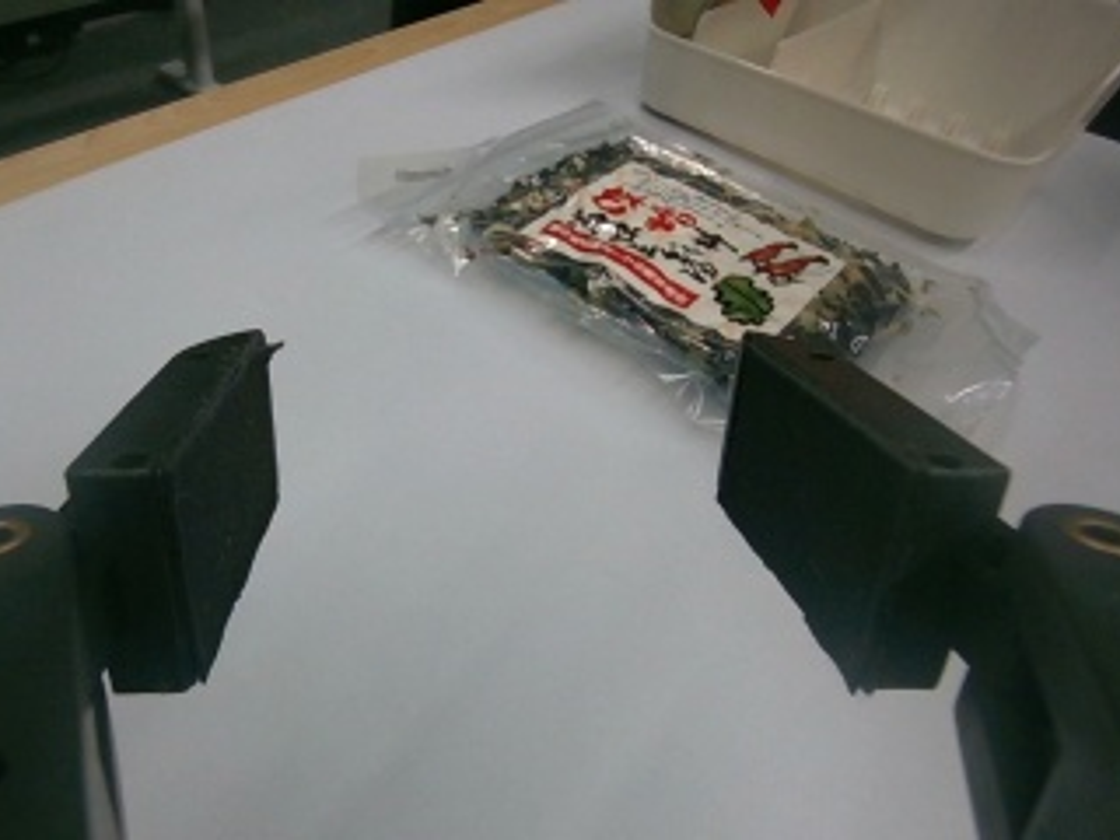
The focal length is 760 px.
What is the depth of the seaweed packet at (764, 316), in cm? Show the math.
Physical size ≈ 27.1 cm
Opposite edges: (445, 166), (986, 421)
Size in the image = sqrt((986 - 445)^2 + (421 - 166)^2) = 598 px
Depth = focal length * physical size / size in the image = 760 * 27.1 / 598 = 34.4 cm
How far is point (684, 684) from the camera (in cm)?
22.0
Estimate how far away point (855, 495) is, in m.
0.080
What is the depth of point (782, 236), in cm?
36.4
